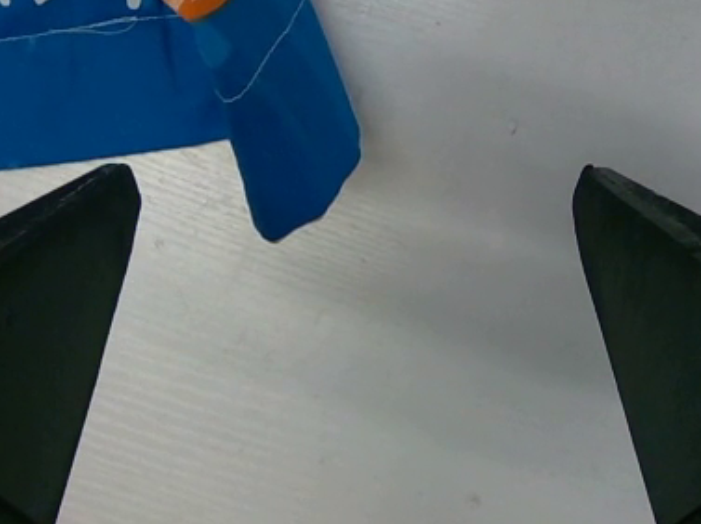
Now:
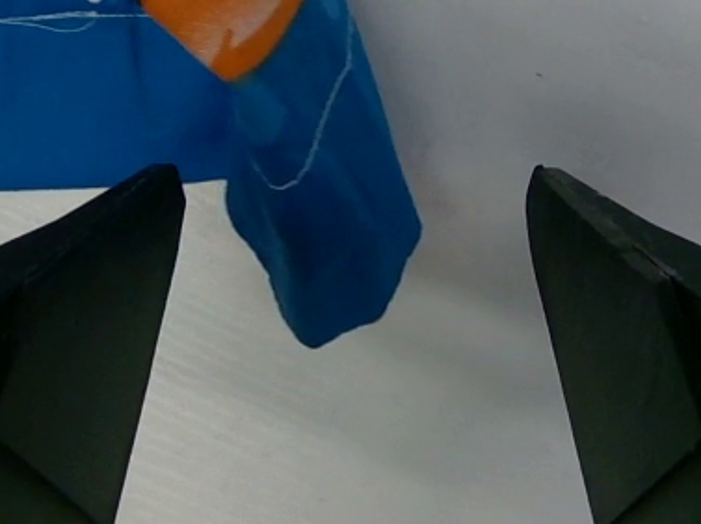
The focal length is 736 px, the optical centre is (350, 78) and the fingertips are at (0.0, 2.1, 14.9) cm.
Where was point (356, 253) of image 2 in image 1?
[294, 162]
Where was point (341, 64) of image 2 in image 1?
[282, 28]
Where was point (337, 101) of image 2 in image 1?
[277, 50]
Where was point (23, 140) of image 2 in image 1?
[86, 121]
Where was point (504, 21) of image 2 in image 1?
out of view
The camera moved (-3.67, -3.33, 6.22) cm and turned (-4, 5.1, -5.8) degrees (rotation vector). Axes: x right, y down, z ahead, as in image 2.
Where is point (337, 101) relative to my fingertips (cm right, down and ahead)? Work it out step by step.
In image 1: (277, 50)
Lens distortion: small
Without the rotation = (277, 50) rotated by (4, -5.1, 5.8) degrees = (215, -13)
Shift in x = 215 - 337 = -122 px
Pixels from centre = 215 - 350 = -135 px
Depth = (focal length · move right - pixels from centre · move ahead) / shift = (736 · (-3.67) - (-135) · 6.22) / (-122) = (-2701.12 - (-839.7)) / (-122) = -1861.42 / (-122) = 15.3 cm
Right of the camera = (x - centre x) · depth / focal length = (337 - 350) · 15.3 / 736 = -0.3 cm
Down from the camera = (y - centre y) · depth / focal length = (101 - 78) · 15.3 / 736 = 0.5 cm
From the fingertips = (right, down, depth) - fingertips = (-0.3, 0.5, 15.3) - (0.0, 2.1, 14.9) = (-0.3, -1.6, 0.4) cm
Would the fingertips close on that exact spot? maybe
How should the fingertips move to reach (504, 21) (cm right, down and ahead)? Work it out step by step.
In image 1: out of view, so can't triangulate
Depth ≈ 17.8 cm
Right of the camera = (x - centre x) · depth / focal length = (504 - 350) · 17.8 / 736 = 3.7 cm
Down from the camera = (y - centre y) · depth / focal length = (21 - 78) · 17.8 / 736 = -1.4 cm
From the fingertips = (right, down, depth) - fingertips = (3.7, -1.4, 17.8) - (0.0, 2.1, 14.9) = (3.7, -3.5, 2.9) cm
Would the fingertips close on that exact spot? no
